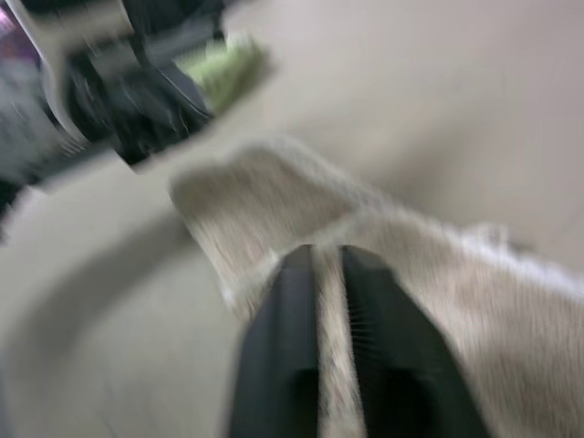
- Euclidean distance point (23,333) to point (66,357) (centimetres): 7
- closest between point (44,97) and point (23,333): point (44,97)
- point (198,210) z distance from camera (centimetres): 28
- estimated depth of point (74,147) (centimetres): 23
